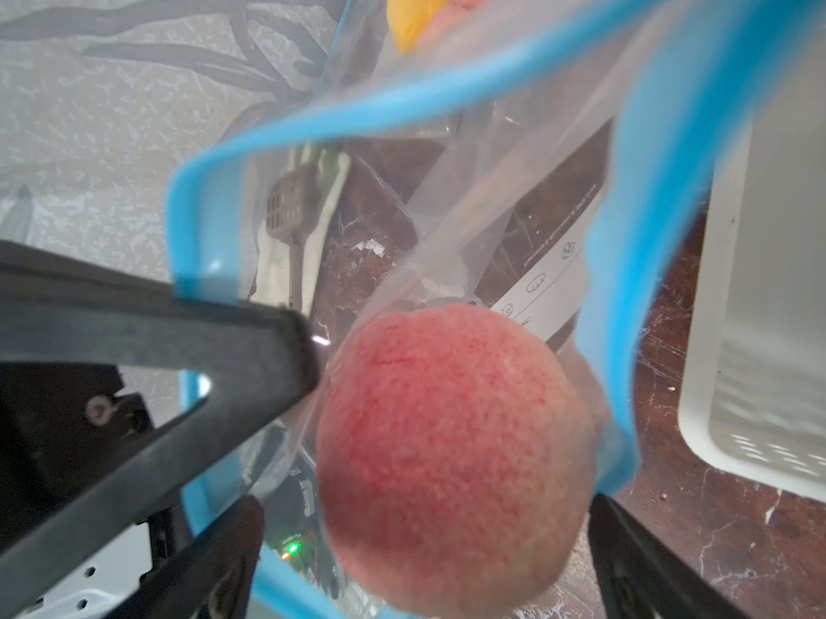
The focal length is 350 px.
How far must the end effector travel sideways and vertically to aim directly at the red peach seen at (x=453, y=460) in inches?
Adjust 0.3 in right and 0.9 in up.
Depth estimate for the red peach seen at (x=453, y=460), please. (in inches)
The depth is 3.2 in.
